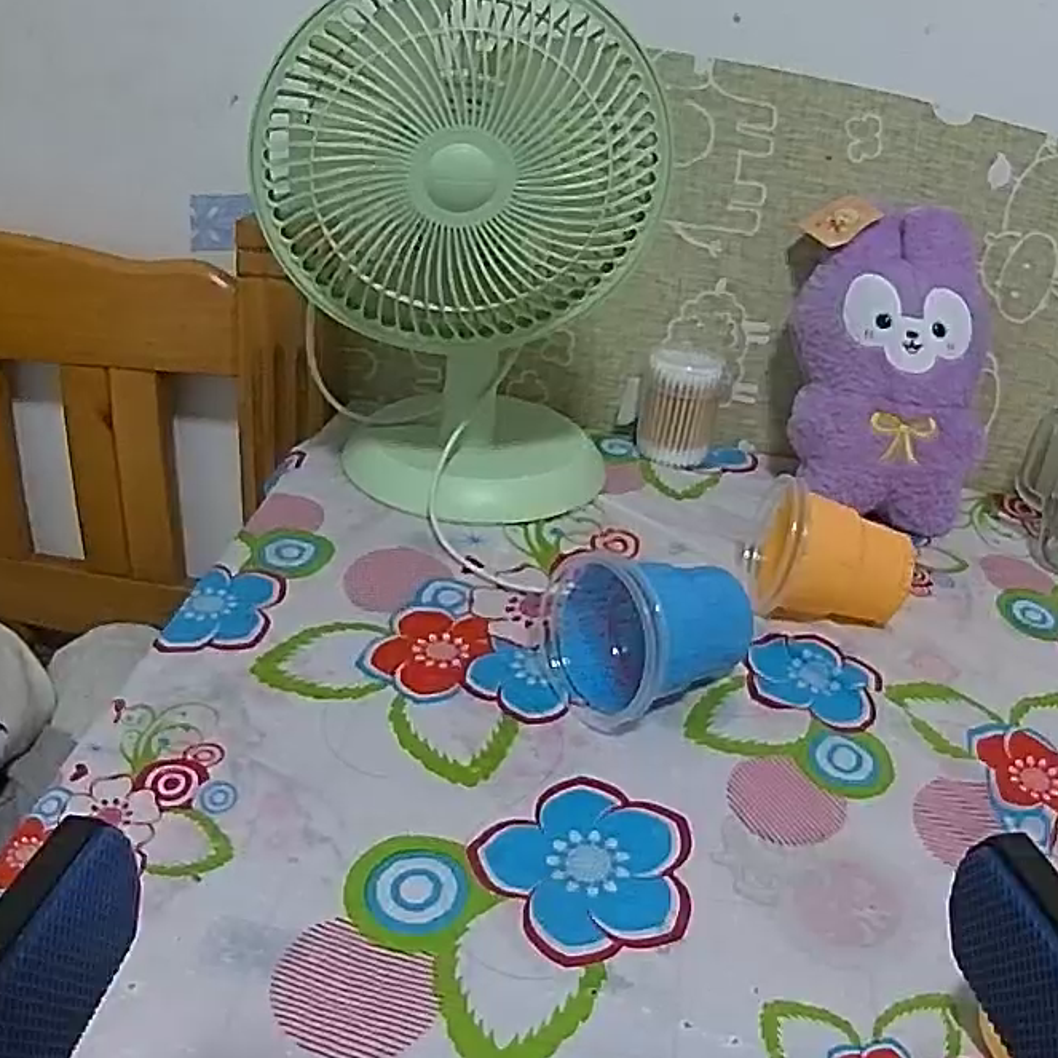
Imagine someone sliding the blue cup at (691, 629) over to the green fan. Right or left, in the image?
Options: left | right
Answer: left
Is the orange cup at (816, 557) too wide to fit between the fingers when they open to 4.1 cm?
Options: Yes | No
Answer: Yes
Moving the green fan horizontally to reach the orange cup at (816, 557): right or left?
Options: right | left
Answer: right
Moving the blue cup at (691, 629) toward the green fan: up or down, as seen in the picture?
Options: down | up
Answer: up
The orange cup at (816, 557) doesn't move. Which direction in the frame, up or down, does the green fan have to travel to reach it?
Options: up | down
Answer: down
